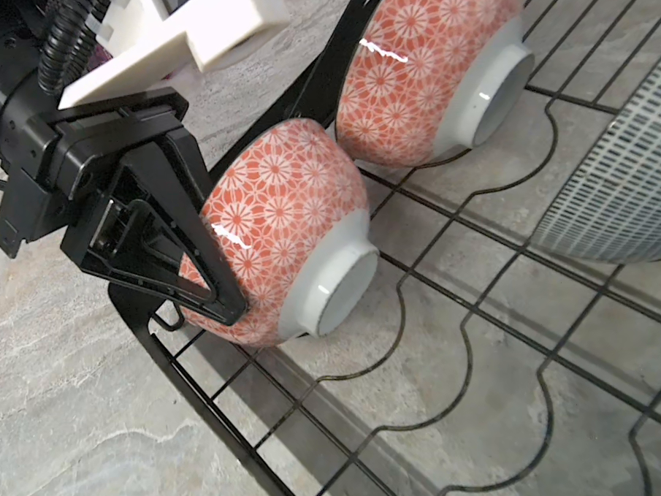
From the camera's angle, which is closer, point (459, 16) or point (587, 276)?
point (459, 16)

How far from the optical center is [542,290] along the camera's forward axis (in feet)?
0.95

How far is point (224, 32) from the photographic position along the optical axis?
0.539ft

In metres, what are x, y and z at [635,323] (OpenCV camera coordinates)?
(0.134, 0.033, 0.274)

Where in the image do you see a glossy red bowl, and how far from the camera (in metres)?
(283, 234), 0.214 metres

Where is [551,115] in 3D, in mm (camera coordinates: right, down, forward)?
(123, -73, 336)

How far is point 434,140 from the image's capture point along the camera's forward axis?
27.8 cm

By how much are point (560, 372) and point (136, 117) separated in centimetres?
22.6

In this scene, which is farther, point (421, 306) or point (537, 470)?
point (421, 306)

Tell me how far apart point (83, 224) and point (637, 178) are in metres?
0.22

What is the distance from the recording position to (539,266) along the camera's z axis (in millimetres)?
295

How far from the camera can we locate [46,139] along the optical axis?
0.16 m

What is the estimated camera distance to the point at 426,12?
0.25 metres

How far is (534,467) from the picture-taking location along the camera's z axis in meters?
0.25

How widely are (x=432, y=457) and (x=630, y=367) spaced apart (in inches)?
3.71

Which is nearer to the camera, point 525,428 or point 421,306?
point 525,428

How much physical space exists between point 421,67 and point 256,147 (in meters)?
0.09

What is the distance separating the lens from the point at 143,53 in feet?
0.56
